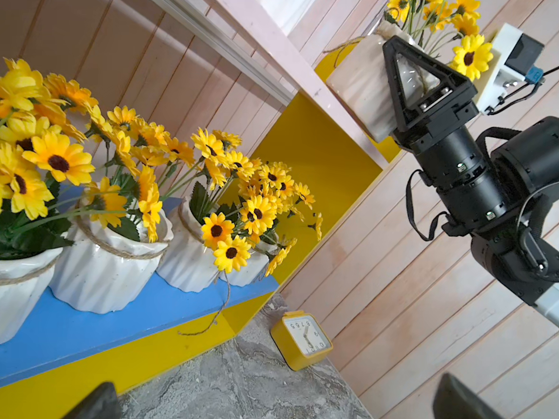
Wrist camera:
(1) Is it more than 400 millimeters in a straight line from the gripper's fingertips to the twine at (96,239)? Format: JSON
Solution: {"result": false}
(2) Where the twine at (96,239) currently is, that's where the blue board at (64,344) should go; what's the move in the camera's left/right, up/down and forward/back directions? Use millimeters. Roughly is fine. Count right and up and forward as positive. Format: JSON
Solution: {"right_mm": 23, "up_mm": 76, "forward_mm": 3}
